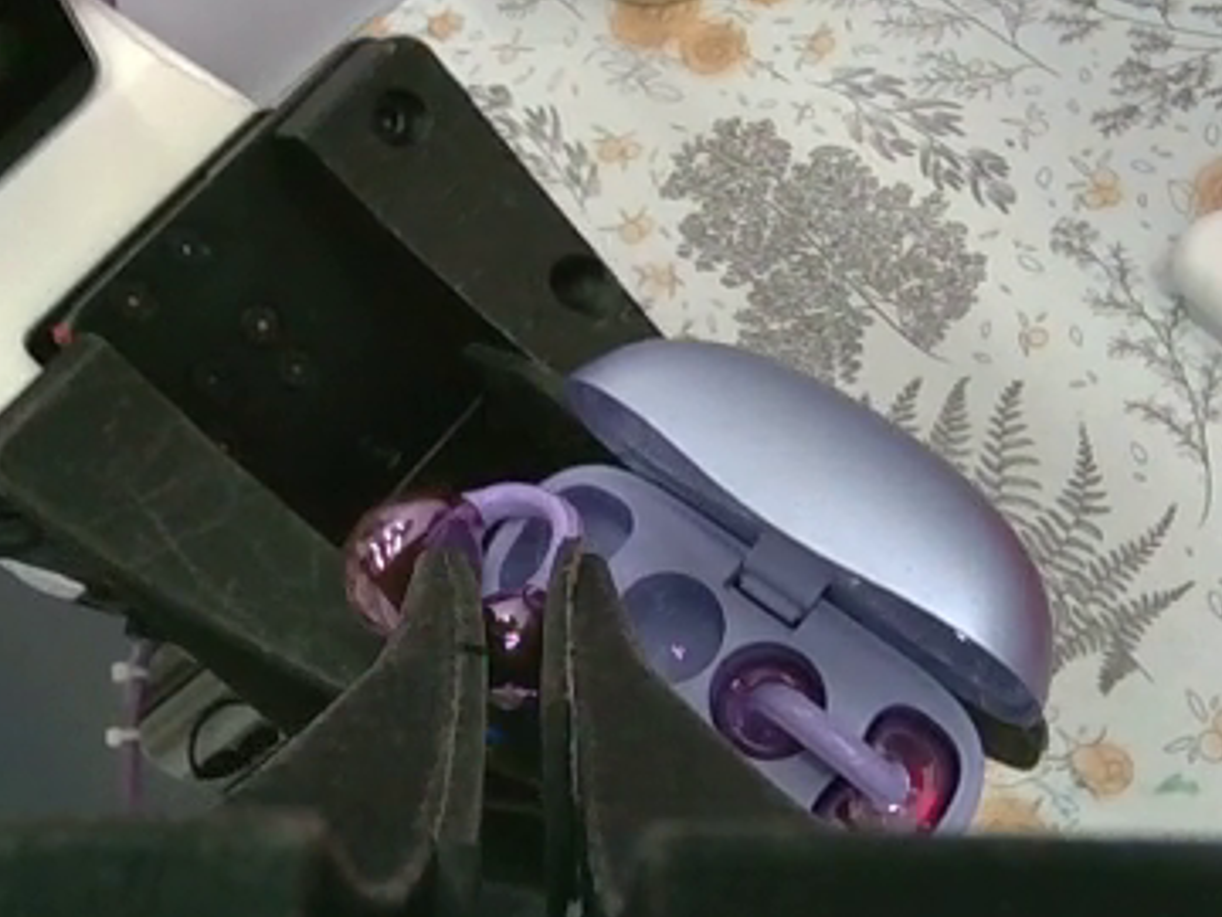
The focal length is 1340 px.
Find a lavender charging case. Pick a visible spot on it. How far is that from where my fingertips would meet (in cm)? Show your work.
Where the fingertips would meet: at (525, 584), depth ~ 14.9 cm
Lavender charging case: at (775, 524), depth ~ 13.7 cm
Forward = object depth - fingertip depth = 13.7 - 14.9 = -1.2 cm
Right of the fingertips ~ 2.6 cm
Down from the fingertips ~ -0.8 cm
Total distance = sqrt(forward**2 + right**2 + down**2) = sqrt((-1.2)**2 + 2.6**2 + (-0.8)**2) = 3.0 cm
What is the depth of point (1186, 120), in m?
0.519
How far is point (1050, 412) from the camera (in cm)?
49.7
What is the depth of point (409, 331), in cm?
19.5
